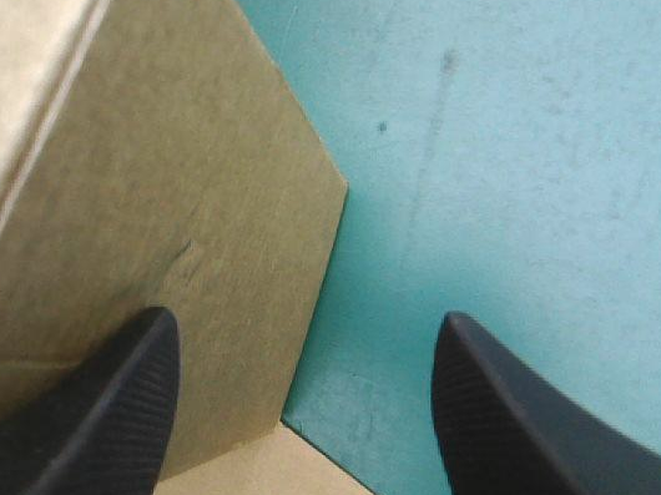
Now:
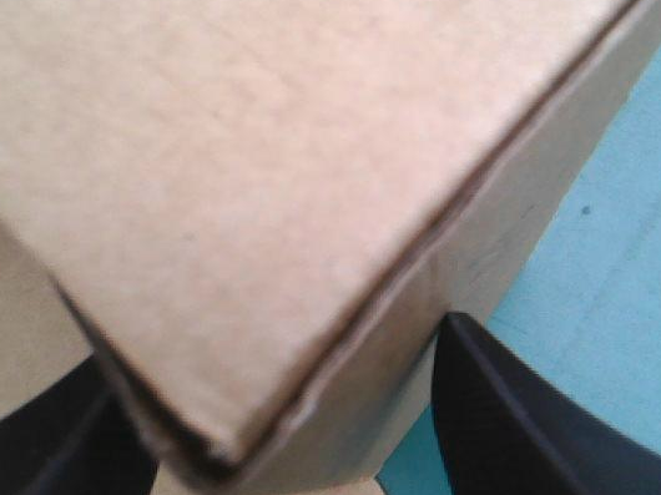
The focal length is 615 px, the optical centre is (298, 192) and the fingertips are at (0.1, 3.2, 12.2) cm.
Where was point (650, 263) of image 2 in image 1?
[449, 154]
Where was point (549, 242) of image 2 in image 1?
[363, 166]
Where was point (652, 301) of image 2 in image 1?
[460, 185]
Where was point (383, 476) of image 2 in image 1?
[291, 419]
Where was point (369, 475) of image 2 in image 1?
[275, 423]
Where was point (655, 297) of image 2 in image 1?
[461, 181]
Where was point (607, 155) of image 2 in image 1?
[385, 70]
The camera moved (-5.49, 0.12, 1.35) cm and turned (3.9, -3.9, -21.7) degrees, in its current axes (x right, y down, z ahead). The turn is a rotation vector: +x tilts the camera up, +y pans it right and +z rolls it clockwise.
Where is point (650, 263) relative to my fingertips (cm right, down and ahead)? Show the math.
Match in image 1: (449, 154)
Lens distortion: small
With the camera's turn undone = (449, 154) rotated by (-3.9, 3.9, 21.7) degrees = (489, 262)
Disparity in x = 489 - 650 = -161 px
Pixels from centre = 489 - 298 = 191 px
Depth = (focal length * move right - pixels from centre * move ahead) / disparity = (615 * (-5.49) - 191 * 1.35) / (-161) = (-3376.35 - 257.85) / (-161) = -3634.2 / (-161) = 22.6 cm
Right of the camera = (x - centre x) * depth / focal length = (650 - 298) * 22.6 / 615 = 12.9 cm
Down from the camera = (y - centre y) * depth / focal length = (263 - 192) * 22.6 / 615 = 2.6 cm
Offset = (right, down, depth) - fingertips = (12.9, 2.6, 22.6) - (0.1, 3.2, 12.2) = (12.8, -0.6, 10.4) cm
Between the fingers? no
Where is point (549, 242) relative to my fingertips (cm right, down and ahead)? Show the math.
Match in image 1: (363, 166)
Lens distortion: small
With the camera's turn undone = (363, 166) rotated by (-3.9, 3.9, 21.7) degrees = (402, 241)
Disparity in x = 402 - 549 = -147 px
Pixels from centre = 402 - 298 = 104 px
Depth = (focal length * move right - pixels from centre * move ahead) / disparity = (615 * (-5.49) - 104 * 1.35) / (-147) = (-3376.35 - 140.4) / (-147) = -3516.75 / (-147) = 23.9 cm
Right of the camera = (x - centre x) * depth / focal length = (549 - 298) * 23.9 / 615 = 9.8 cm
Down from the camera = (y - centre y) * depth / focal length = (242 - 192) * 23.9 / 615 = 1.9 cm
Offset = (right, down, depth) - fingertips = (9.8, 1.9, 23.9) - (0.1, 3.2, 12.2) = (9.7, -1.3, 11.7) cm
Between the fingers? no
